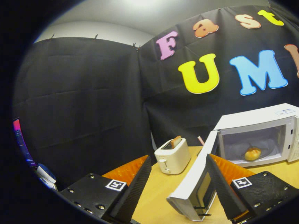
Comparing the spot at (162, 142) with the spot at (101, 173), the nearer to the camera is the spot at (101, 173).
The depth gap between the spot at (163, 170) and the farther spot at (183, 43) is 10.3 inches.
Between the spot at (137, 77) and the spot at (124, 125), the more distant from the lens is the spot at (137, 77).
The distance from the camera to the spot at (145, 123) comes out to 41.7 inches.
